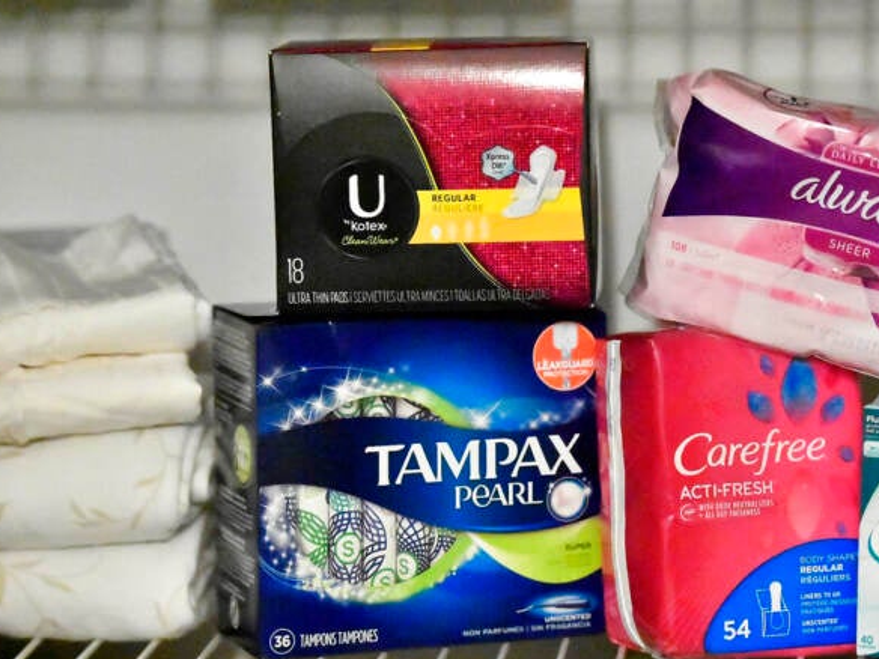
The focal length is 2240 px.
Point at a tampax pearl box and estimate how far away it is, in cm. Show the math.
Position in the image: (407, 479)
Endpoints: (217, 494), (596, 470)
Size in the image = √((596 − 217)² + (494 − 470)²) = 380 px
Real size ≈ 16.7 cm
Distance = focal length × real size / size in the image = 2240 × 16.7 / 380 = 98.4 cm
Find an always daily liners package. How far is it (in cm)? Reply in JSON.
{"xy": [854, 238], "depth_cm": 93.6}
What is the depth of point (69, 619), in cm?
99.6
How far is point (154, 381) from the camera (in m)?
0.991
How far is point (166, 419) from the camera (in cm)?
100.0
